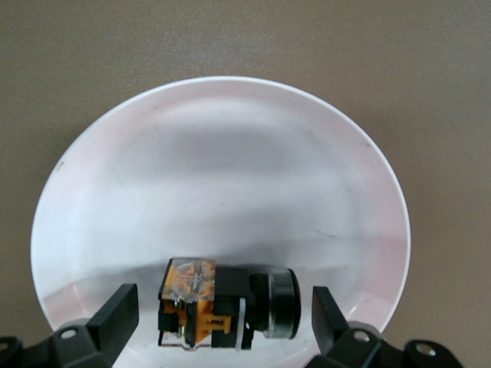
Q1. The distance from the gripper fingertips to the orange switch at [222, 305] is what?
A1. Roughly 1.2 in

